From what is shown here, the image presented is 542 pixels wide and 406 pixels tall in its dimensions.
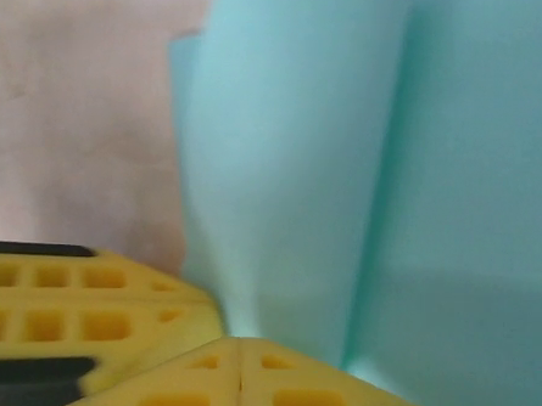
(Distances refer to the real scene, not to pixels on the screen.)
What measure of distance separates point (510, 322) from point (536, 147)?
28 mm

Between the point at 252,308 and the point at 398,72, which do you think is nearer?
the point at 398,72

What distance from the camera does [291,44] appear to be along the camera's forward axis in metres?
0.089

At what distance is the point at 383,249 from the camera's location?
90 mm

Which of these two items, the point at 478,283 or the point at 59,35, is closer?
the point at 478,283

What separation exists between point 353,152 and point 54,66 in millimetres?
103

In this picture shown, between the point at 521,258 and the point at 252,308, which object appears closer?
the point at 521,258

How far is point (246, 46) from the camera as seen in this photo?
0.312ft

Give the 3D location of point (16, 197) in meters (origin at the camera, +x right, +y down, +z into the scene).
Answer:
(-0.094, -0.002, 0.171)

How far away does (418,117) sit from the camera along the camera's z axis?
0.082 meters

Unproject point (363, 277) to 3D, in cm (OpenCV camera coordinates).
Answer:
(1.8, 1.4, 9.4)

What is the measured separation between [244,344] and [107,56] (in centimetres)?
8.5

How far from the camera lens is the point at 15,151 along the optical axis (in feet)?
0.542

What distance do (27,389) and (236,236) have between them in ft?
0.163

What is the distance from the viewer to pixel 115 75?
125mm

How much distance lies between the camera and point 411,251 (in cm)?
8.7

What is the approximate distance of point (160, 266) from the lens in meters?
0.129

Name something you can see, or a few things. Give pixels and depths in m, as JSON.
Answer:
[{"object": "paper", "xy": [435, 190], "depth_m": 0.082}]
